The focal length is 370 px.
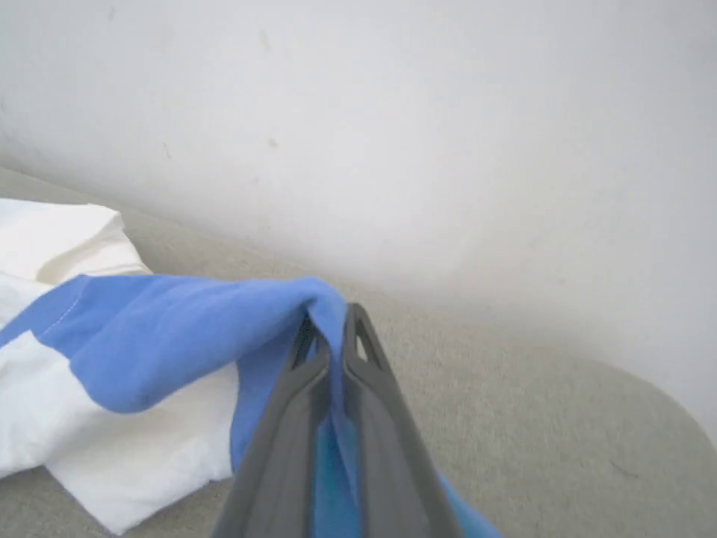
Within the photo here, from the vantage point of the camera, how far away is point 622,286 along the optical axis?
37.7 cm

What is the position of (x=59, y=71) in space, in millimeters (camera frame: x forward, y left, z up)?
(340, 299, 198)

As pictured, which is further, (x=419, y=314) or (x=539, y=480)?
(x=419, y=314)

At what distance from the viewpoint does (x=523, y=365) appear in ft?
1.033

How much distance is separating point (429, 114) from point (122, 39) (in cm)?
27.6

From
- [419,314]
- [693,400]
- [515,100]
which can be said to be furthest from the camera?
[693,400]

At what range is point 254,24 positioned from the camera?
0.276 metres

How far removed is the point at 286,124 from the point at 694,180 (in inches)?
13.20

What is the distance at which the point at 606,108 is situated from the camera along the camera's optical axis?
0.878 ft

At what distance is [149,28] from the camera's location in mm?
294

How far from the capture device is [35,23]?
31.0 centimetres

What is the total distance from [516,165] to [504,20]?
0.361 ft

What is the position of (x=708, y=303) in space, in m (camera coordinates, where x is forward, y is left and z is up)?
(0.369, -0.346, -0.034)

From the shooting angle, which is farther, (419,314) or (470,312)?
(470,312)

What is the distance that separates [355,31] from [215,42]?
11.8 centimetres

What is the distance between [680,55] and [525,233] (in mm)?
168

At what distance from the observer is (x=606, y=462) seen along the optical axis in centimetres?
26.8

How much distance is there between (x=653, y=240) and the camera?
1.095 feet

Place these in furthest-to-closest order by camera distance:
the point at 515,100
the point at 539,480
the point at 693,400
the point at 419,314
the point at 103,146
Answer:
the point at 693,400, the point at 103,146, the point at 419,314, the point at 515,100, the point at 539,480

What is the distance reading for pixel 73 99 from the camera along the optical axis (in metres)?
0.360

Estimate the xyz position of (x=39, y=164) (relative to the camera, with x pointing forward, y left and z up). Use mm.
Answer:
(440, 411, 135)

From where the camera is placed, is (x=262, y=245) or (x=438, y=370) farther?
(x=262, y=245)

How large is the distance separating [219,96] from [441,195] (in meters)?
0.223
